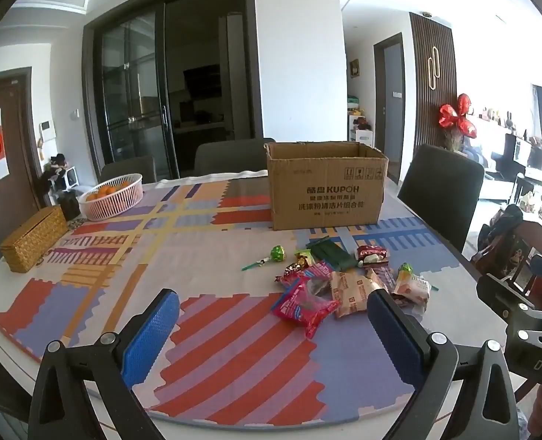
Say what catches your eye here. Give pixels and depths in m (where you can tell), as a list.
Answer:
- table mat (216, 330): 0.259 m
- basket (115, 198): 0.574 m
- woven box (33, 239)
- hot pink packet (303, 305): 0.253 m
- cardboard box (326, 193): 0.419 m

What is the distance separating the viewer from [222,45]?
4.556ft

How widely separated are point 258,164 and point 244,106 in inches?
34.15

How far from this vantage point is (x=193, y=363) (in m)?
0.213

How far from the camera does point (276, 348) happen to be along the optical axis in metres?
0.233

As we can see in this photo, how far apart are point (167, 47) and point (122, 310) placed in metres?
2.001

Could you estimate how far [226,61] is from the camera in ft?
4.787

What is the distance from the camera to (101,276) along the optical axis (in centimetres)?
34.7

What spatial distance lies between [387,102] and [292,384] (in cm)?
393.6

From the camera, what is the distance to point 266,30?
1.140 m

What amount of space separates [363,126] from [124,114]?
11.373 ft

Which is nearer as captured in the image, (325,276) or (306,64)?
(325,276)

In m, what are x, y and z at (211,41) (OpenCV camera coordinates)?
(-0.504, -1.508, 1.438)

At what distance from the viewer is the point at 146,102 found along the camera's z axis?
4.813 ft

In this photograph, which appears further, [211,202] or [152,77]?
[152,77]

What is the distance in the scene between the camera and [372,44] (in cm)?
257.5

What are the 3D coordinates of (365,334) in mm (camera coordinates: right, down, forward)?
(116, 139, 235)

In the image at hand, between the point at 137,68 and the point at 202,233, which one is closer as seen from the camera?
the point at 202,233
